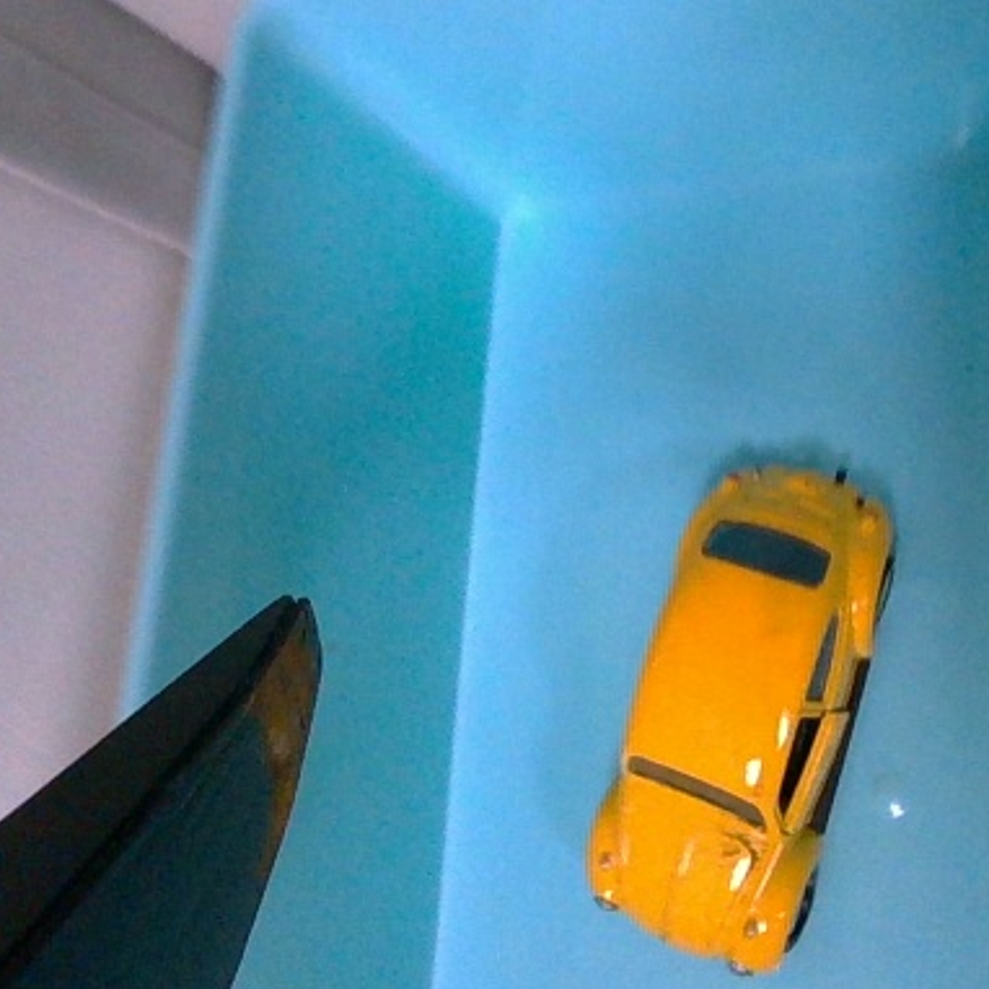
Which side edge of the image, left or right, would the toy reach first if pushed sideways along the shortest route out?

Right.

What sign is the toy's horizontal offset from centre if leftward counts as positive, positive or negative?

Negative.

